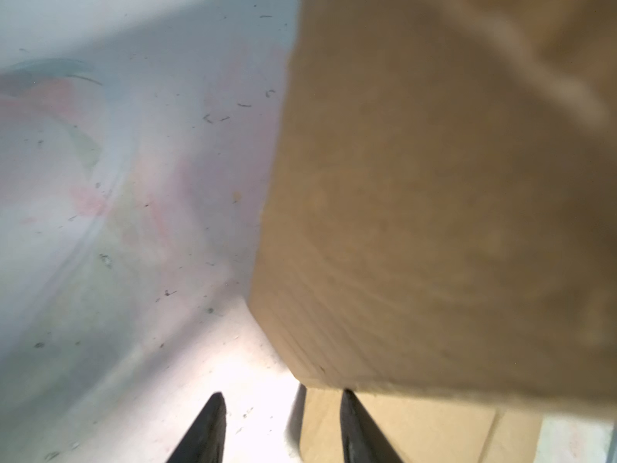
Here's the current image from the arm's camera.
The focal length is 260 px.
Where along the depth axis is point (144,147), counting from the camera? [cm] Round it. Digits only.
16
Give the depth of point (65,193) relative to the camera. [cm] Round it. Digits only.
13
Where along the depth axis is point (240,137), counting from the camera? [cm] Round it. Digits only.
19
